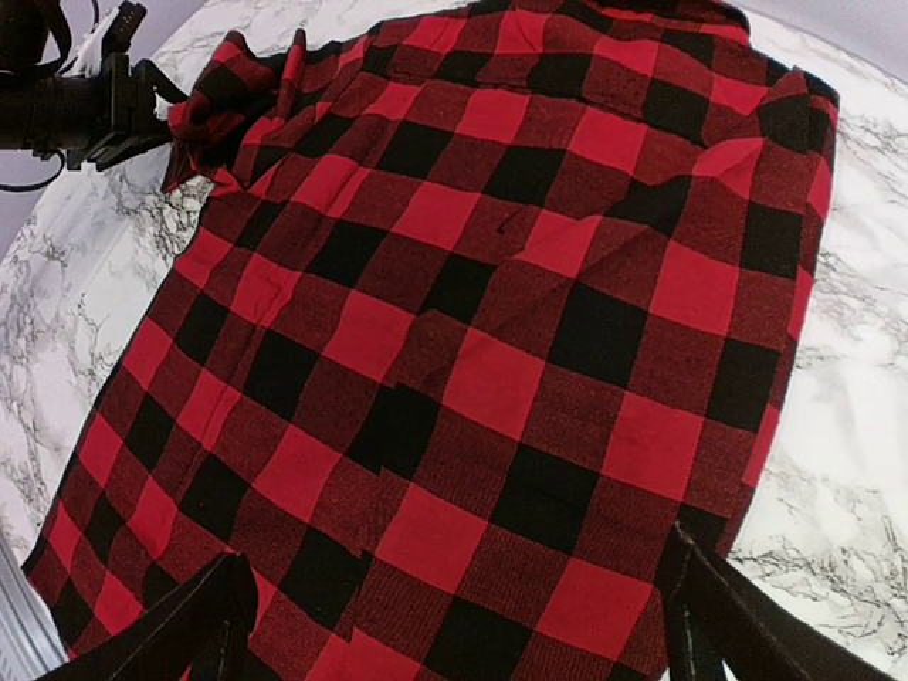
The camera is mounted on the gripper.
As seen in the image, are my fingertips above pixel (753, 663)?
Yes.
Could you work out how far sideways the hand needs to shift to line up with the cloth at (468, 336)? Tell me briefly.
Something like 1.2 centimeters right.
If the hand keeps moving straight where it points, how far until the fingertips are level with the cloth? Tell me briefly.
I'd say 13.9 centimeters.
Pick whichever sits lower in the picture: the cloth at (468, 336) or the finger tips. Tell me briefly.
In the picture, the finger tips appear lower than the cloth at (468, 336).
